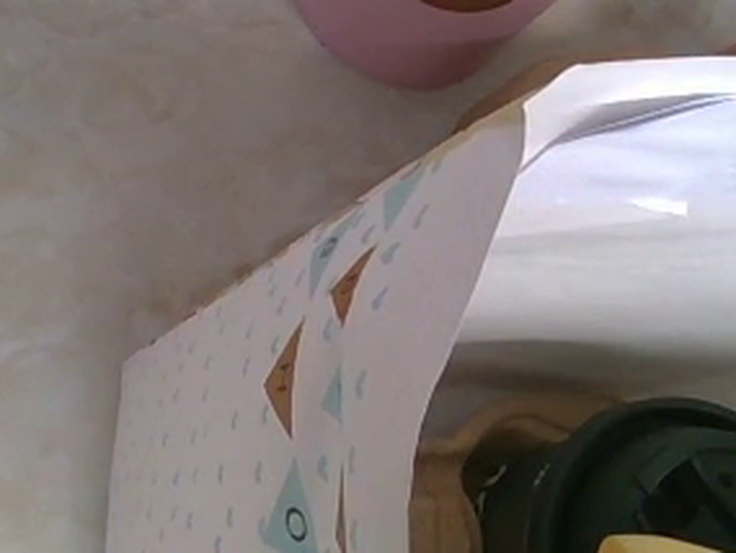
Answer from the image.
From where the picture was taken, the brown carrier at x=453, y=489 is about 36.4 centimetres away.
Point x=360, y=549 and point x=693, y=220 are 10.9 centimetres apart.
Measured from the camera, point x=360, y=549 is 12.4 centimetres away.
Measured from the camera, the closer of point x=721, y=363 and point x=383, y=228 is point x=383, y=228.
